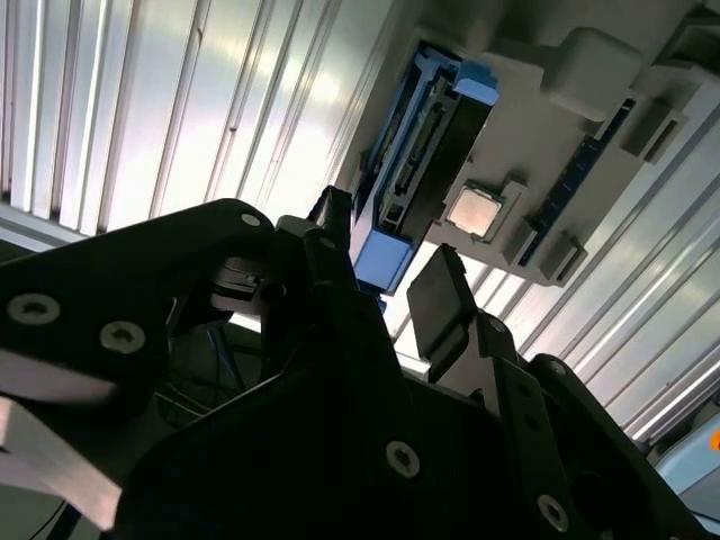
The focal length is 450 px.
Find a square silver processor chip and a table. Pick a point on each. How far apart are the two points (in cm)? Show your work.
Square silver processor chip: pixel (477, 212), depth ≈ 34.4 cm
Table: pixel (170, 100), depth ≈ 32.9 cm
Gap across the image ≈ 24.5 cm
Depth gap = 34.4 - 32.9 = 1.5 cm
Total distance = sqrt(gap across the image^2 + depth gap^2) = sqrt(24.5^2 + 1.5^2) = 24.5 cm
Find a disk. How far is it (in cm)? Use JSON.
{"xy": [411, 170], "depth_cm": 18.8}
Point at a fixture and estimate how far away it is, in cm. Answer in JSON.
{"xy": [584, 68], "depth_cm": 17.5}
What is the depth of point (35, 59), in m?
0.318
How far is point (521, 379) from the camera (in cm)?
9.6
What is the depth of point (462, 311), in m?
0.124
